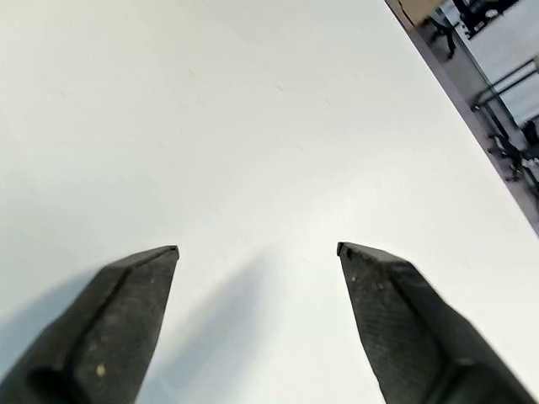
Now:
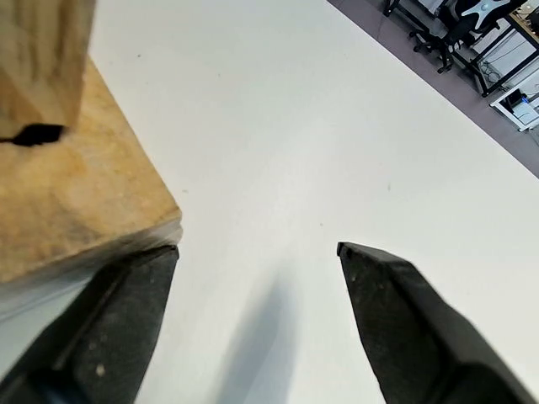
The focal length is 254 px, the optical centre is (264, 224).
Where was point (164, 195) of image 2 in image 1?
moved
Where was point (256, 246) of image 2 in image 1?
hidden
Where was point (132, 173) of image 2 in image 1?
moved
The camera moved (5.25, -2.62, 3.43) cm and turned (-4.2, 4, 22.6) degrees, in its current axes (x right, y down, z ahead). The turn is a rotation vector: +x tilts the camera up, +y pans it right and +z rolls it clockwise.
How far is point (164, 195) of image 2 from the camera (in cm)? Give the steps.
In image 1: it moved, so can't triangulate
Depth by eye ≈ 7.7 cm
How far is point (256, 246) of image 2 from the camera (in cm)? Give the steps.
In image 1: hidden, so can't triangulate
Depth by eye ≈ 11.7 cm
